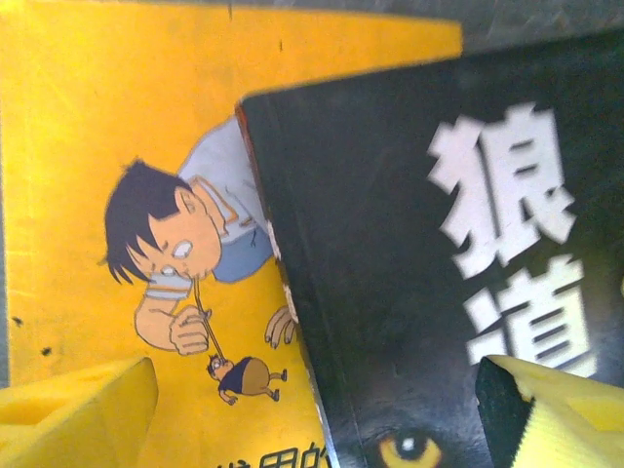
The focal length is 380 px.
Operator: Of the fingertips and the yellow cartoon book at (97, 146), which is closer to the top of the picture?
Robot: the yellow cartoon book at (97, 146)
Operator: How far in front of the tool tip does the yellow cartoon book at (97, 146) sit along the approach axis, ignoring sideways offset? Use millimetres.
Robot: 44
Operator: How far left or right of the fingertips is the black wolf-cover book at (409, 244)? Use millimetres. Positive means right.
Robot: 27
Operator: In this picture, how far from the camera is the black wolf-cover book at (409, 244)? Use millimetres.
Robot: 107
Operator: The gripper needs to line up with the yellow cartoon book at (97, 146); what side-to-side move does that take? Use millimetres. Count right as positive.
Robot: -64
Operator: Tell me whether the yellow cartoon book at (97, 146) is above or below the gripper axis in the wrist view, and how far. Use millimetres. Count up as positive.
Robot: 46
